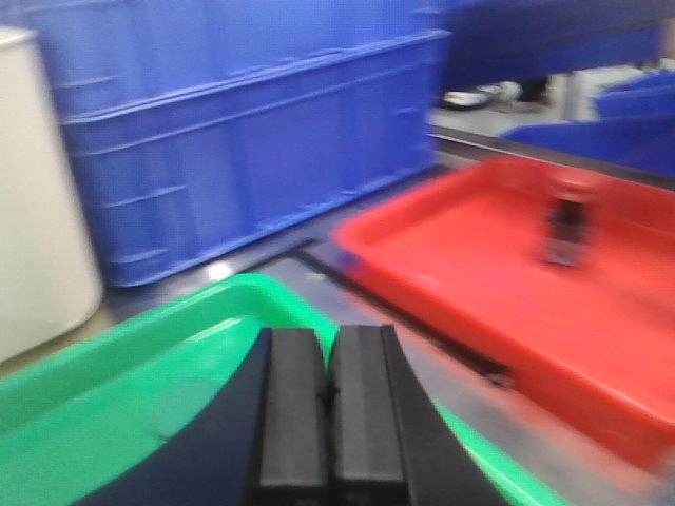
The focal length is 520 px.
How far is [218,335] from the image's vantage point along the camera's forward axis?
1.363 ft

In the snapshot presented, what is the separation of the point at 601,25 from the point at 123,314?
0.58m

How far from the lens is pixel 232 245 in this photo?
0.53m

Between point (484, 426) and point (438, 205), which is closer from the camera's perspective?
point (484, 426)

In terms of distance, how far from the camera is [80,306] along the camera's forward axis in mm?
445

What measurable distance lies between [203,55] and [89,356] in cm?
26.4

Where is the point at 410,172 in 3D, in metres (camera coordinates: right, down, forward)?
(0.107, -0.075, 0.658)

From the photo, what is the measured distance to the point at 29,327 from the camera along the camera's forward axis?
415mm

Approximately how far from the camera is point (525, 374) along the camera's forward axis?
0.33 metres

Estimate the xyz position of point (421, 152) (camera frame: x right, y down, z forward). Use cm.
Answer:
(12.0, -10.1, 65.9)

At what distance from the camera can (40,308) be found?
16.36 inches

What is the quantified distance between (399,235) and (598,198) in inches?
7.89

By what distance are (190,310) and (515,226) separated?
0.32 metres

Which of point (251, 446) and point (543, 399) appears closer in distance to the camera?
point (251, 446)

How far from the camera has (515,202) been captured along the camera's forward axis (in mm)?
566

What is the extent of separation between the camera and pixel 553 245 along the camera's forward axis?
44.3 centimetres

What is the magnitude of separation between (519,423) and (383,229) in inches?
9.23

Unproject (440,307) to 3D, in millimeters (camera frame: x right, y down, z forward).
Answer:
(84, 56, 385)

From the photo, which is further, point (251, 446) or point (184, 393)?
point (184, 393)

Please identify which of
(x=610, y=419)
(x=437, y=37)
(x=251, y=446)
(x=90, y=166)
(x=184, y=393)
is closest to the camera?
(x=251, y=446)

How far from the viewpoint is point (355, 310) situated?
0.43 m

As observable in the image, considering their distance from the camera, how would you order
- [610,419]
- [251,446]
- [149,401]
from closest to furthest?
[251,446] → [610,419] → [149,401]

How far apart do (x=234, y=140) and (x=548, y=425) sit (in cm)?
35.3
